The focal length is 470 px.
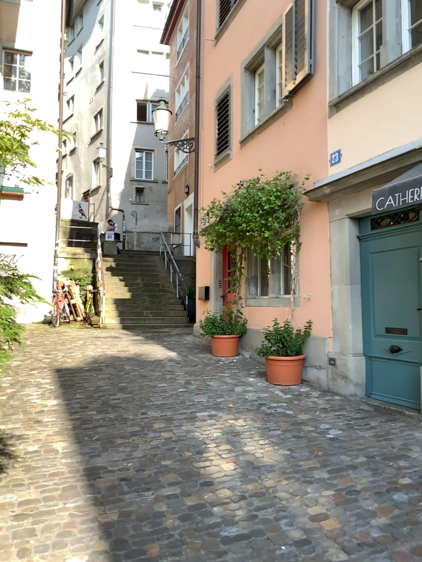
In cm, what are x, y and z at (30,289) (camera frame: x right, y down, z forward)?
(-77, 4, 198)

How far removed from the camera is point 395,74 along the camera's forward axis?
462 centimetres

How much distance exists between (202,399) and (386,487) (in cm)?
234

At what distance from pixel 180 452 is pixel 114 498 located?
79cm

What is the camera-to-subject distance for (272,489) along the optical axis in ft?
9.71

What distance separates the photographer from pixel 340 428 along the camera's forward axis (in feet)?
13.4

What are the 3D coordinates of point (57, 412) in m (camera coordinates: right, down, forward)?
(-1.50, 1.29, 4.51)

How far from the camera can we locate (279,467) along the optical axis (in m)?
3.29

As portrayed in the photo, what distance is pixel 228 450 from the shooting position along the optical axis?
3604mm

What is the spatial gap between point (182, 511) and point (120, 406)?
217 cm

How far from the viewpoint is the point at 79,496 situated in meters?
2.87

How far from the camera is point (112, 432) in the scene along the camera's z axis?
3982 mm

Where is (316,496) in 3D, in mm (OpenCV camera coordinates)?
(644, 1335, 2873)

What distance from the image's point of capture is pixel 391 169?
457 centimetres

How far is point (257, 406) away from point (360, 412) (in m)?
1.01

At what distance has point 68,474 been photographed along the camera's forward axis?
317cm
